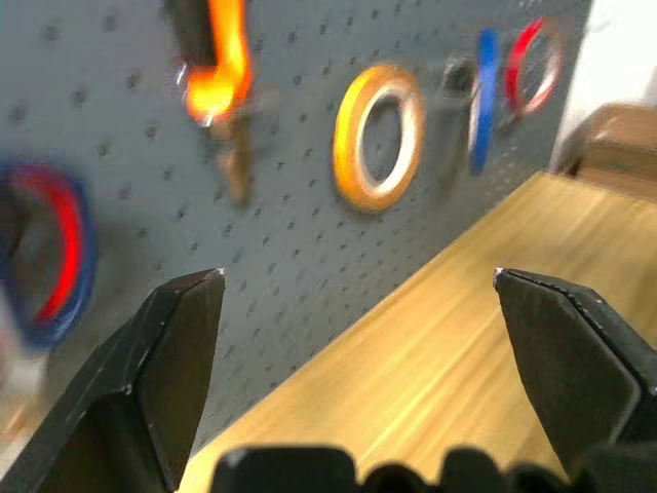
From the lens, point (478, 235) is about 50.1 cm away.
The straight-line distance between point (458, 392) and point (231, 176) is 25.0 cm.
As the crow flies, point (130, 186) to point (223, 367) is 16.8 cm.
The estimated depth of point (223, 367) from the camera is 32.0 cm.
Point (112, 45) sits 18.3 cm from the camera.
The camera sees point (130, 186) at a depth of 21.2 cm.
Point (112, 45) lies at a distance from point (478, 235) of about 43.5 cm.
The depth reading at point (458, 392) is 33.4 cm.
